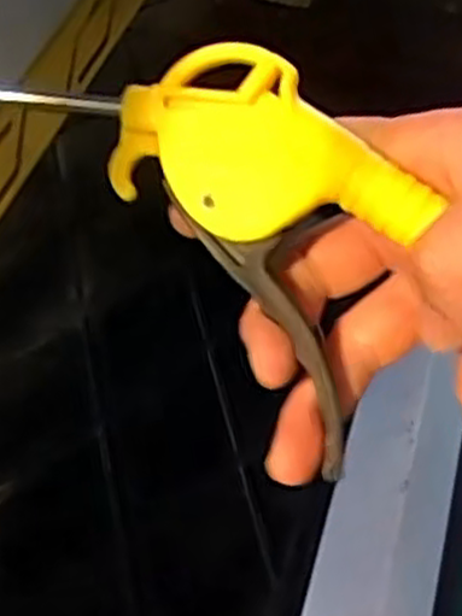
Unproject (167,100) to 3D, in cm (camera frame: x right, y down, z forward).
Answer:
(-1.8, -5.9, 26.0)

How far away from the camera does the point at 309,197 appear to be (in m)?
0.259

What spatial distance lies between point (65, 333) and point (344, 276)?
0.434 m

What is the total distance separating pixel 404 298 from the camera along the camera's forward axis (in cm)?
28.2

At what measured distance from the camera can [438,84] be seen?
2.896 ft

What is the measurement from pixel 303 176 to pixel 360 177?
0.017 meters

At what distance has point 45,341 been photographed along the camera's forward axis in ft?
2.242

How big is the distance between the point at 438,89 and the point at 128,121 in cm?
68.5

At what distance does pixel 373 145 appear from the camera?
261 mm

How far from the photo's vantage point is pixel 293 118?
26.1 cm

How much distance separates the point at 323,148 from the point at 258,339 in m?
0.058

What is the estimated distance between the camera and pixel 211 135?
0.260m

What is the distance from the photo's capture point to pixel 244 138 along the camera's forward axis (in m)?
0.260

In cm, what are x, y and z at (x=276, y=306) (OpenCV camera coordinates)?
(1.4, 0.0, 26.7)

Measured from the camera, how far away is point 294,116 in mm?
261

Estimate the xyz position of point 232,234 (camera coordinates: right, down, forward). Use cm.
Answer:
(0.1, -2.1, 25.8)
